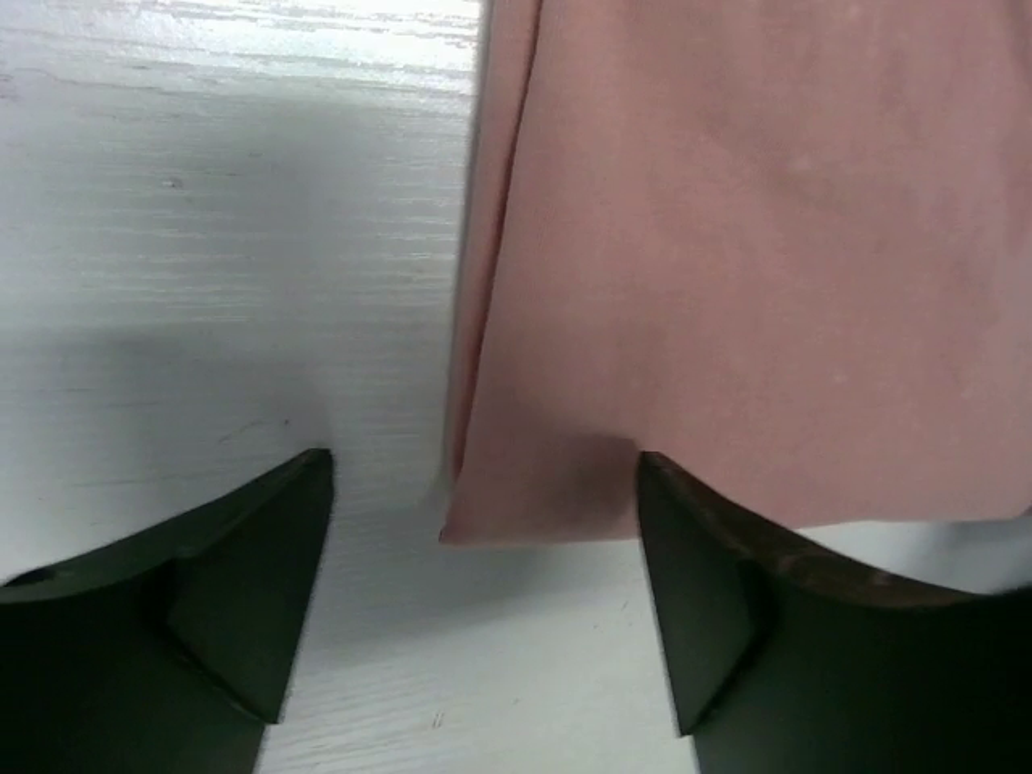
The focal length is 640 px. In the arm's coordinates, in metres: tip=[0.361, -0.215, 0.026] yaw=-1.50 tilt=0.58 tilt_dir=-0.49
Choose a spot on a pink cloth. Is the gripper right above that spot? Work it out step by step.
Pink cloth: at (747, 265)
Where the gripper would land: (471, 449)
Error right in the picture ≈ 0.073 m
Error up in the picture ≈ 0.041 m
Picture right, in the arm's axes = (cos(yaw), sin(yaw)) = (cos(-1.50), sin(-1.50)) = (0.071, -0.997)
Picture up, in the arm's axes = (-sin(yaw), cos(yaw)) = (0.997, 0.071)
Move = error right · picture right + error up · picture up = 0.073 · (0.071, -0.997) + 0.041 · (0.997, 0.071) = (0.046, -0.070) m
New position = tip + move = (0.361, -0.215) + (0.046, -0.070) = (0.407, -0.285) m
Distance to move = √(0.046² + (-0.070)²) = 0.084 m
Lined up (within 0.02 m)? 0.084 ≥ 0.02, so no
